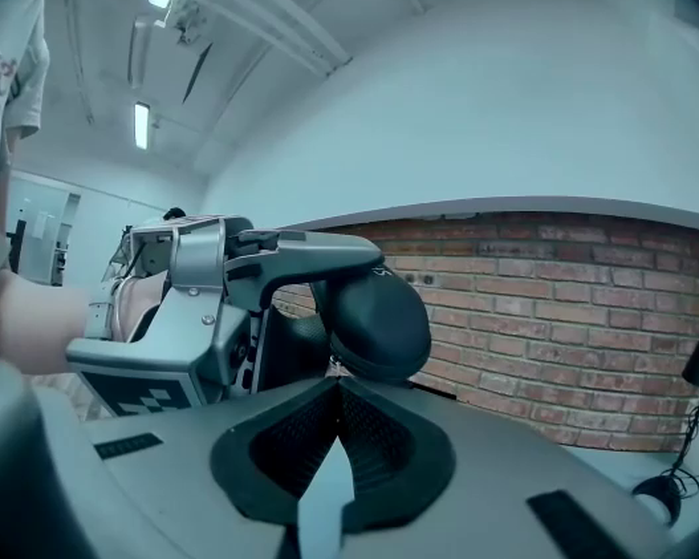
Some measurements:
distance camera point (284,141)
1.431 m.
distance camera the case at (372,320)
0.115 m.
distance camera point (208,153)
2.712 m.
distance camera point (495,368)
0.508 m.
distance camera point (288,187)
1.222 m.
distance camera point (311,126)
1.216 m.
